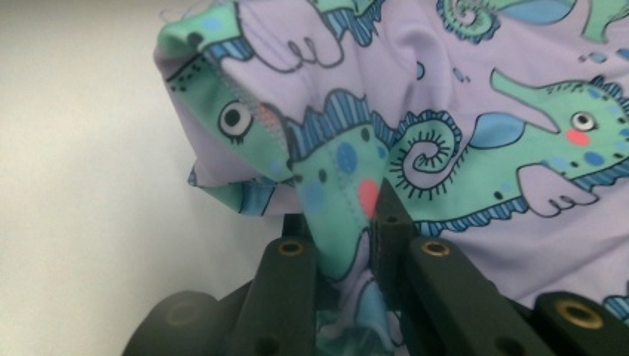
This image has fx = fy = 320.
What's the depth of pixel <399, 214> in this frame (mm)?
80 mm
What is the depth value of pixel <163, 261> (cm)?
11.9 cm
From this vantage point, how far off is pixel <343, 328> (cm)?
7.9 cm
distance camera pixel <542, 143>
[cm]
12.2 cm
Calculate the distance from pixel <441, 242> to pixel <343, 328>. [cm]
3.2 cm
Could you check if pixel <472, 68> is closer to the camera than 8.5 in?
Yes
